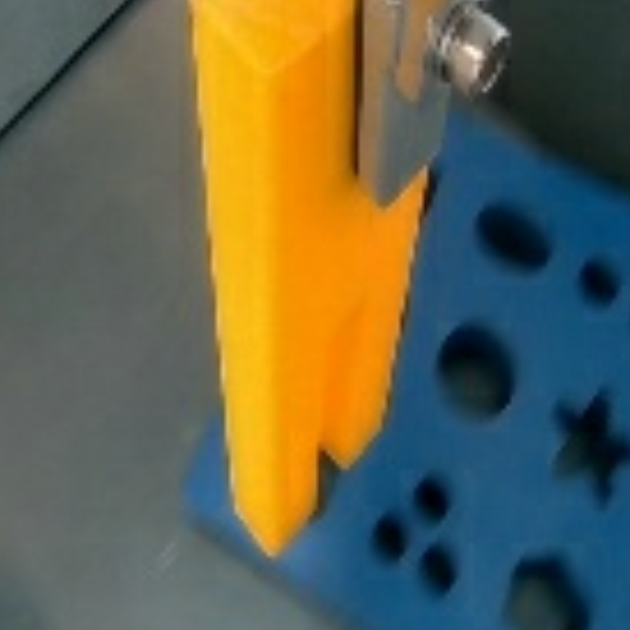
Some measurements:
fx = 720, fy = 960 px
[INFO] viewer distance to the spot at (411, 452): 0.386 m
[INFO] Euclidean the spot at (62, 278)–the spot at (581, 43): 0.354 m
[INFO] the spot at (232, 149) depth: 0.131 m
[INFO] the spot at (75, 347) distance from viewpoint: 0.469 m
[INFO] the spot at (347, 218) z-depth: 0.155 m
[INFO] the spot at (62, 278) depth: 0.484 m
[INFO] the spot at (581, 43) z distance from camera: 0.430 m
[INFO] the spot at (43, 356) z-depth: 0.469 m
